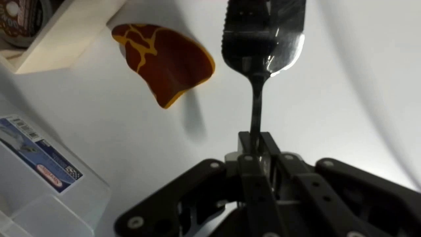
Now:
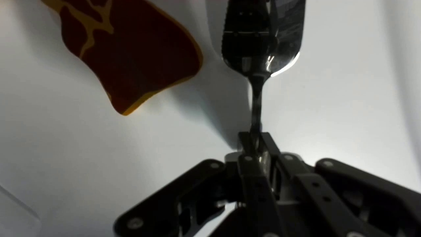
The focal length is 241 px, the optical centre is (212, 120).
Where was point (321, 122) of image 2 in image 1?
[309, 107]
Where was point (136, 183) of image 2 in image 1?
[174, 158]
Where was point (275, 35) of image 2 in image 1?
moved
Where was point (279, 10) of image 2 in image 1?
moved
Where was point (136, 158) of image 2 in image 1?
[174, 140]
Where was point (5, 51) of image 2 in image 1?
[92, 72]
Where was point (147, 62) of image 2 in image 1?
[178, 71]
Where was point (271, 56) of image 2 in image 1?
moved
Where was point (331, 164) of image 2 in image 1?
on the gripper
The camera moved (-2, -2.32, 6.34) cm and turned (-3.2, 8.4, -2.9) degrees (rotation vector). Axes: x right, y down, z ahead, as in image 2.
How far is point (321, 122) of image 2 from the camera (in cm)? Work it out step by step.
Same point in image 1: (309, 107)
Lens distortion: small
Without the rotation = (309, 107) rotated by (3.2, -8.4, 2.9) degrees = (271, 98)
Shift in x = 271 − 321 = -50 px
Pixels from centre = 271 − 212 = 59 px
Depth = (focal length × move right − pixels from centre × move ahead) / shift = (241 × (-2) − 59 × 6.34) / (-50) = (-482 − 374.06) / (-50) = -856.06 / (-50) = 17.1 cm
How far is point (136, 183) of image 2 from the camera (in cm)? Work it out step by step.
Same point in image 1: (174, 158)
Lens distortion: small
Without the rotation = (174, 158) rotated by (3.2, -8.4, 2.9) degrees = (135, 142)
Shift in y = 142 − 183 = -41 px
Pixels from centre = 142 − 120 = 22 px
Depth = (focal length × move down − pixels from centre × move ahead) / shift = (241 × (-2.32) − 22 × 6.34) / (-41) = (-559.12 − 139.48) / (-41) = -698.6 / (-41) = 17.0 cm
